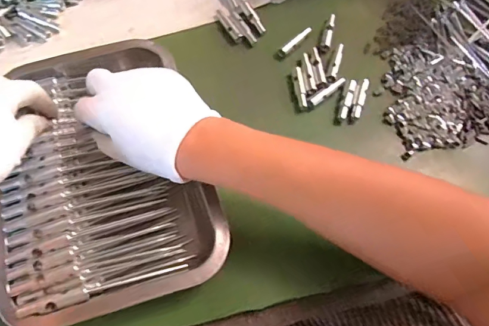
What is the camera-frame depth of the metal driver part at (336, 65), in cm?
44.1
